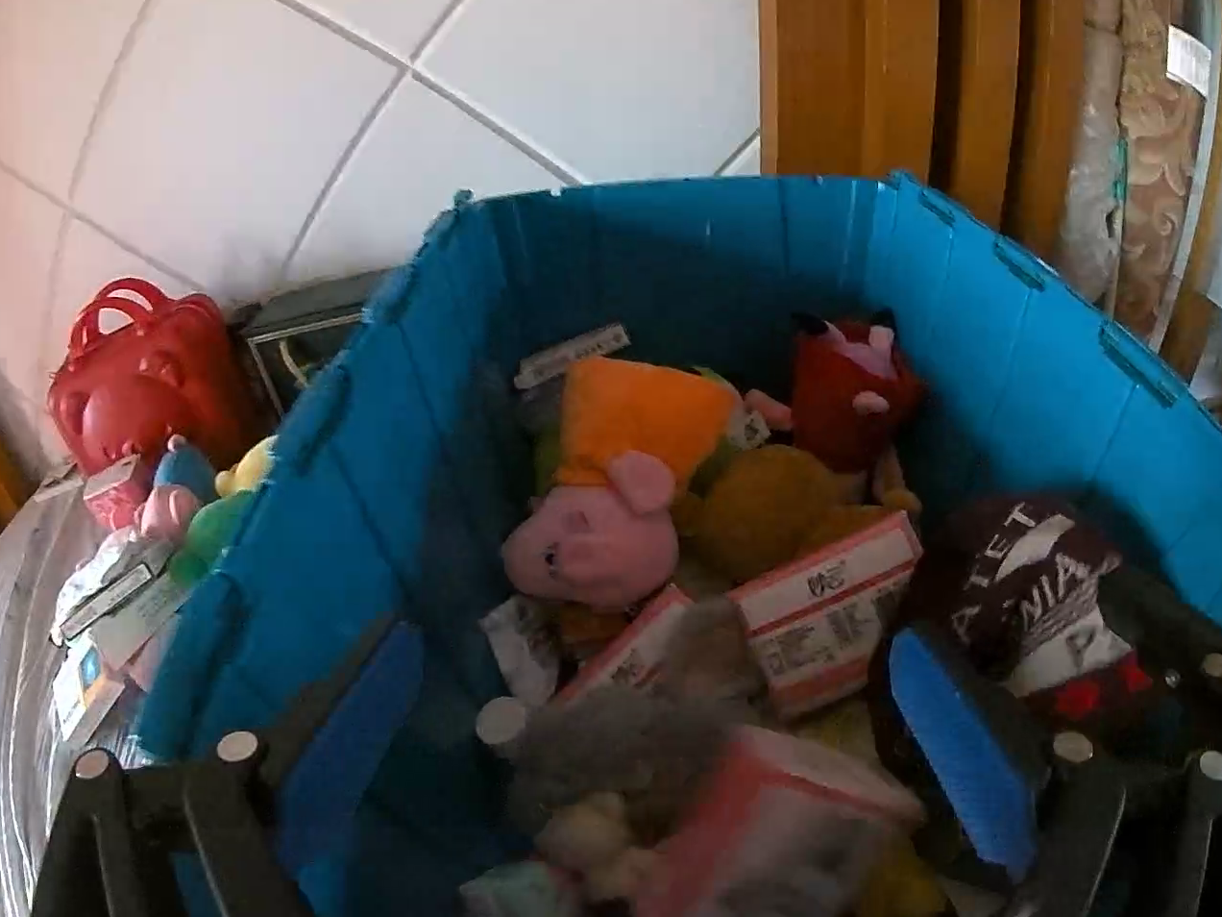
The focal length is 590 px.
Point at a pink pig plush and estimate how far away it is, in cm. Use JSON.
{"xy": [601, 548], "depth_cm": 36.5}
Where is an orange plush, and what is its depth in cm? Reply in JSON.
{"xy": [617, 405], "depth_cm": 41.0}
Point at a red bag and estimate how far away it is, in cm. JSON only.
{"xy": [148, 374], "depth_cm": 51.5}
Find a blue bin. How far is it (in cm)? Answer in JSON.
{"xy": [393, 495], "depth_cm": 25.8}
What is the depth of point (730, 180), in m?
0.467
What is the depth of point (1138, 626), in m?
0.105
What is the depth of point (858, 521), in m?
0.387
